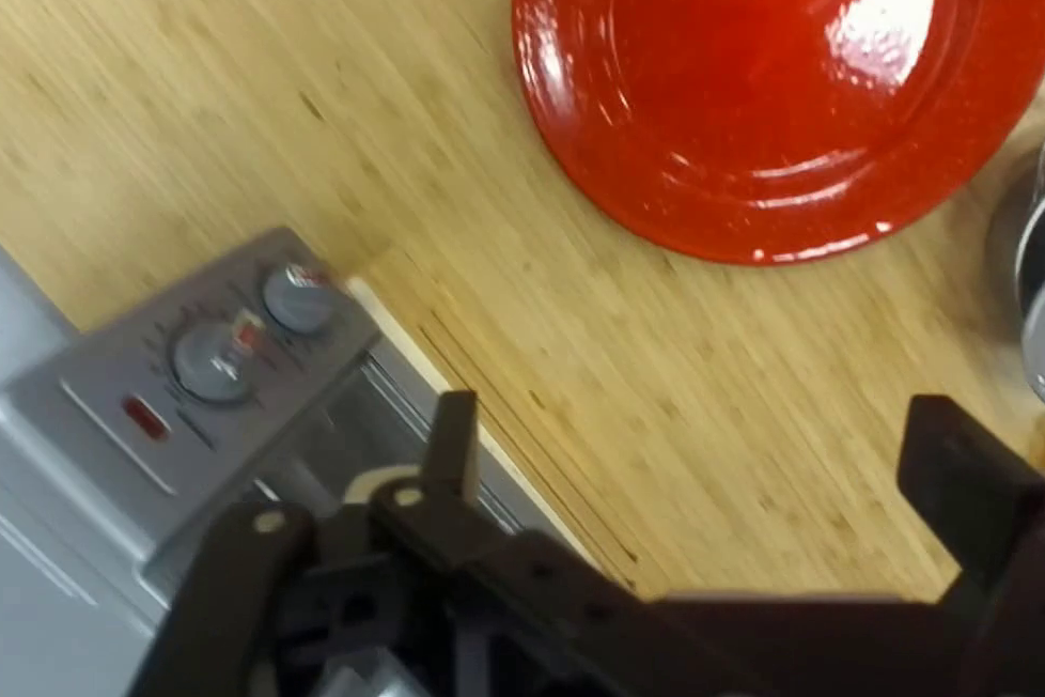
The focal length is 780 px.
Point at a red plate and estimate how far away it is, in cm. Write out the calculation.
Location: (780, 82)
Opposite edges: (527, 100), (1029, 100)
Size in the image = 1029 - 527 = 502 px
Real size: about 24.5 cm
Distance from the camera = focal length * real size / size in the image = 780 * 24.5 / 502 = 38.1 cm
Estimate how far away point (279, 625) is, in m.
0.095
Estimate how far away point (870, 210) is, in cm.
41.3
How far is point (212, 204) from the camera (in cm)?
49.6
